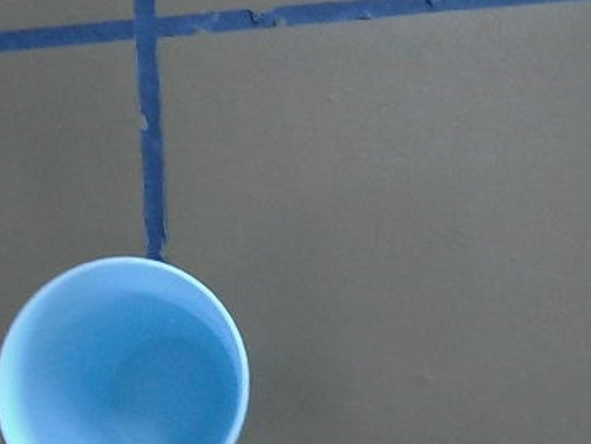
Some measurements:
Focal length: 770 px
**Question:** how far is point column 341, row 286 from point column 533, row 25 in real life
(A) 9.6 cm
(B) 14.5 cm
(C) 6.3 cm
(D) 22.0 cm
**Answer:** B

**Question:** how far is point column 478, row 246 from point column 507, row 148 in real life
(A) 2.2 cm
(B) 4.5 cm
(C) 9.1 cm
**Answer:** B

**Question:** how far is point column 382, row 157 from point column 518, row 384 in real life
(A) 15.7 cm
(B) 7.8 cm
(C) 11.1 cm
**Answer:** C

**Question:** please estimate depth for point column 507, row 148
(A) 33.4 cm
(B) 88.1 cm
(C) 54.2 cm
(D) 143.1 cm
**Answer:** A

**Question:** Point column 382, row 157 is how far from the camera?
(A) 132.2 cm
(B) 52.9 cm
(C) 83.6 cm
(D) 33.4 cm
**Answer:** D

**Question:** How far is point column 533, row 25 from where the picture was taken?
(A) 50.3 cm
(B) 16.7 cm
(C) 34.8 cm
(D) 24.1 cm
**Answer:** C

**Question:** In this picture, how far from the camera is point column 518, row 384?
(A) 55.9 cm
(B) 30.8 cm
**Answer:** B

**Question:** Could you estimate how far point column 341, row 286 is from the camera?
(A) 3.3 cm
(B) 15.0 cm
(C) 7.0 cm
(D) 32.0 cm
**Answer:** D

